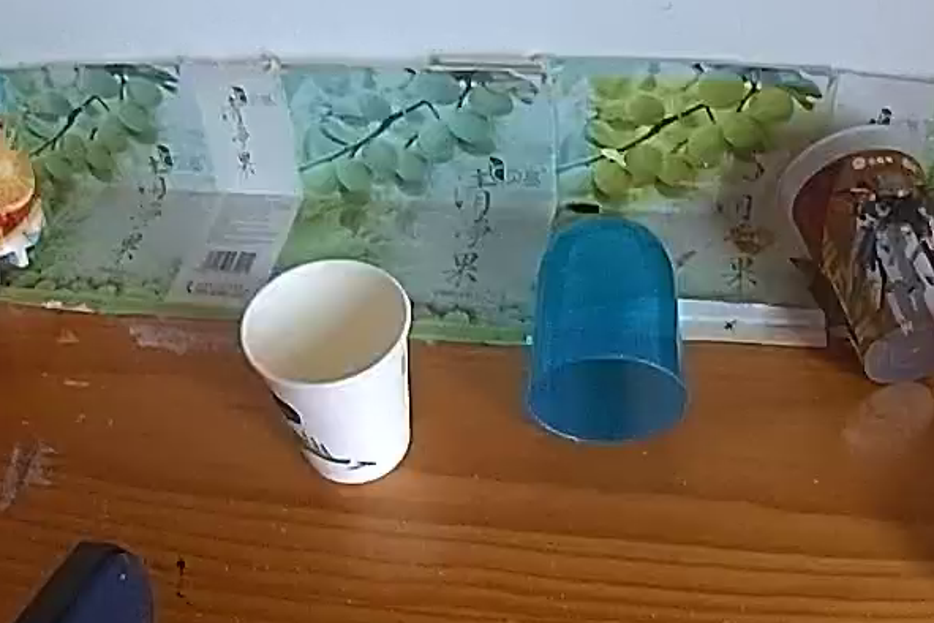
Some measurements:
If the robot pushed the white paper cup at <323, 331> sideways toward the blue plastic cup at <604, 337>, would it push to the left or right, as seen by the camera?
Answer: right
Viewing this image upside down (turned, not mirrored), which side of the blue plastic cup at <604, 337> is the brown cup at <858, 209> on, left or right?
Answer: left
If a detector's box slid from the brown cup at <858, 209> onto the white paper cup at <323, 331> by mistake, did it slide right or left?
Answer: left
